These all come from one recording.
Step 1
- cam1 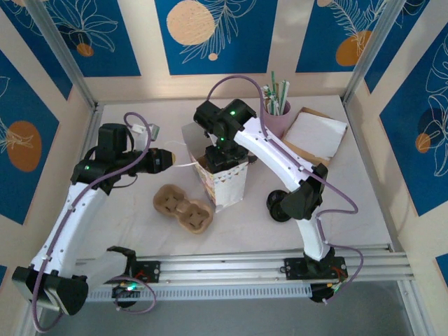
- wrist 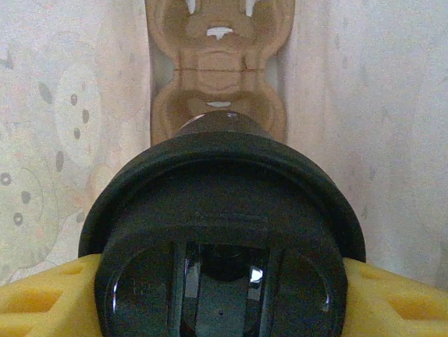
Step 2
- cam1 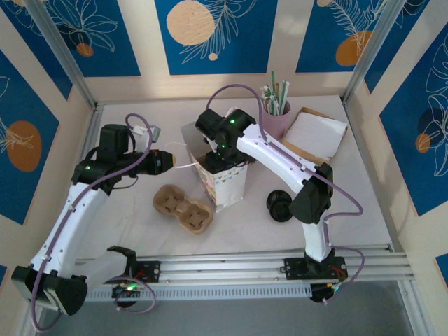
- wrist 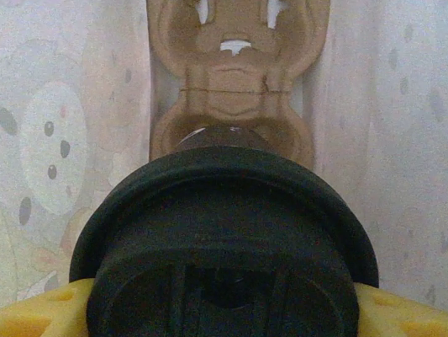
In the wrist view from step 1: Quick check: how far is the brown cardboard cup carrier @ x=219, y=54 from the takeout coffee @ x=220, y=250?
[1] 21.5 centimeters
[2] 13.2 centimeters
1
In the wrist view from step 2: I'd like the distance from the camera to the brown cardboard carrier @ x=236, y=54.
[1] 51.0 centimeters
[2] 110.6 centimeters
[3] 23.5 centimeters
3
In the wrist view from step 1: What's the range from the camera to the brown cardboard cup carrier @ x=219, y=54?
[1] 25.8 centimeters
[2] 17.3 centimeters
1
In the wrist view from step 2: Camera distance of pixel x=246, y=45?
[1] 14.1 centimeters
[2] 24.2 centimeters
2
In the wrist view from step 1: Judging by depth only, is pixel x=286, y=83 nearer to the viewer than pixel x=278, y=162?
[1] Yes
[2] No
2
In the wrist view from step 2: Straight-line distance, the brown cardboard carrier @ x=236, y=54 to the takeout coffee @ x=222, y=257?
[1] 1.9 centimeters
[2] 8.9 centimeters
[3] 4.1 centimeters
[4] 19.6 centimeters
4
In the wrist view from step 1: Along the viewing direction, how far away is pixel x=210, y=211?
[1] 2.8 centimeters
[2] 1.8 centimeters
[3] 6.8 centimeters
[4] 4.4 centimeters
3
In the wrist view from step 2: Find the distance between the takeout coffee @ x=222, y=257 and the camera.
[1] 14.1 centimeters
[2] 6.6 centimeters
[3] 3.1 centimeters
2
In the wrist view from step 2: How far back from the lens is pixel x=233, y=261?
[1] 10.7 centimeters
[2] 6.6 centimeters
2
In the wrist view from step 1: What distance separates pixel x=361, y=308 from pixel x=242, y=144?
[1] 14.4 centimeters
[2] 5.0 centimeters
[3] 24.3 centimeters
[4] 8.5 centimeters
2
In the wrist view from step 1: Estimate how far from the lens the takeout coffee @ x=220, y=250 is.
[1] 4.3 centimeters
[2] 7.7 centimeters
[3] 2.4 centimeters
2
